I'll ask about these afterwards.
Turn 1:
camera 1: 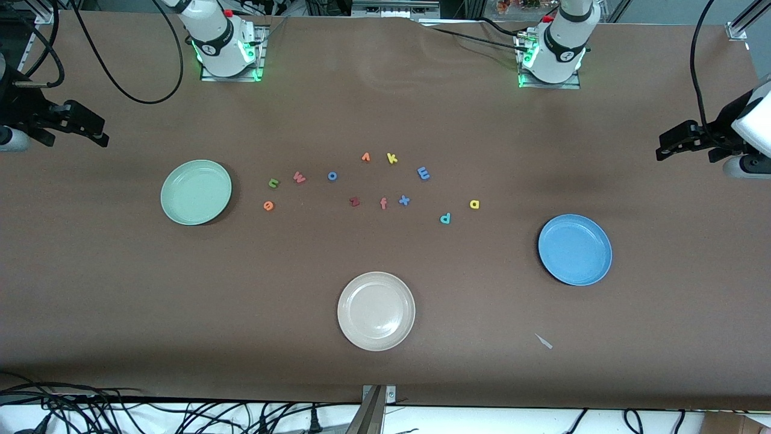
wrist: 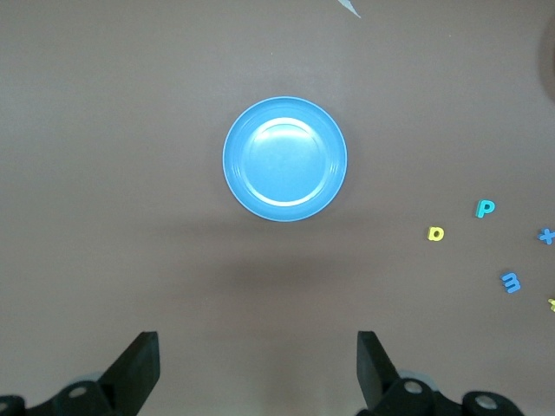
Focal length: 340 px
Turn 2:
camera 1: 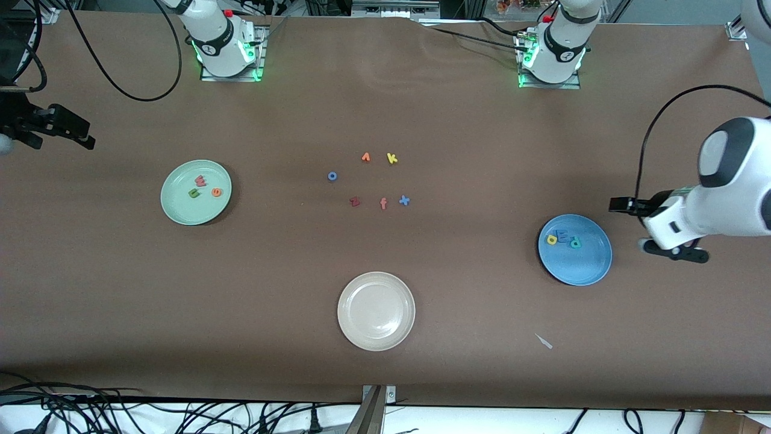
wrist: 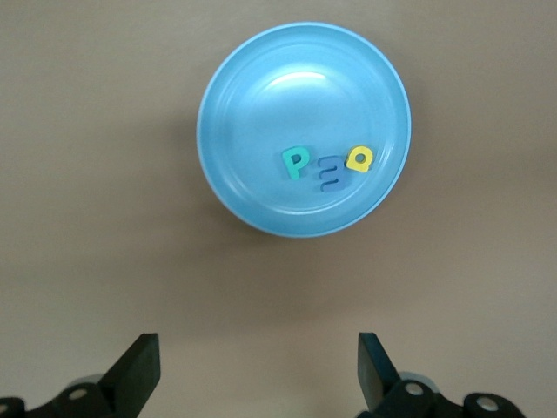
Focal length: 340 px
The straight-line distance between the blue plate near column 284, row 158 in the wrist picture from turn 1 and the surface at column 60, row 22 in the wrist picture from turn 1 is 40.2 centimetres.
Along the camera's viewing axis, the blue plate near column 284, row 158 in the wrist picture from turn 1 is 55.2 centimetres out.
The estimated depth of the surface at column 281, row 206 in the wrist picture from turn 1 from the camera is 56.0 centimetres.
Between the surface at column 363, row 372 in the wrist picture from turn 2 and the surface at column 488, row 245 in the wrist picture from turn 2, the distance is 33.0 centimetres.
